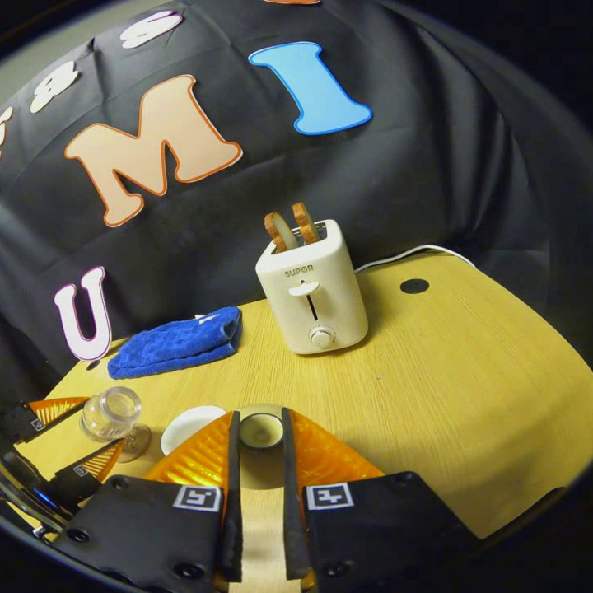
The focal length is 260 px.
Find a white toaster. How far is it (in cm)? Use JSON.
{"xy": [305, 274], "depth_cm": 31.1}
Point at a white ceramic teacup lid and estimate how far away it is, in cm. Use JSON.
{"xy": [189, 422], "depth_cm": 25.5}
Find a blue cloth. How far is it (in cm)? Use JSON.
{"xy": [189, 343], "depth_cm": 50.4}
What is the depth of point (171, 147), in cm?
47.6
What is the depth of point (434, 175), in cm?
38.7
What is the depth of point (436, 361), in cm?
26.0
